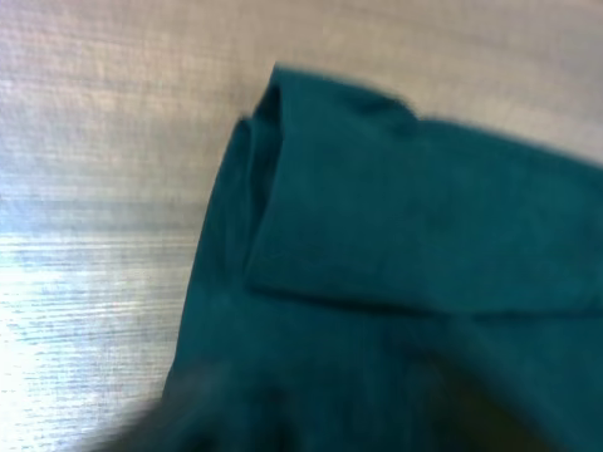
Input: Give the 3D distance separating point (59, 129) and point (568, 256). In millimeters, please.
Output: 258 mm
Input: Seen from the camera, which is farther off, point (387, 388) or point (173, 89)?
Output: point (173, 89)
Input: Please report the distance between the lens and point (406, 211). In millimeters, please.
Output: 197 mm
Input: Less than 100 mm between the lens and point (568, 256)?
Output: nope
Input: Of point (504, 314) and point (59, 129), which is a longer way from the camera?
Output: point (504, 314)
Input: Work out how far point (197, 78) is from the camera's viewpoint. In millimeters, please.
Output: 199 mm
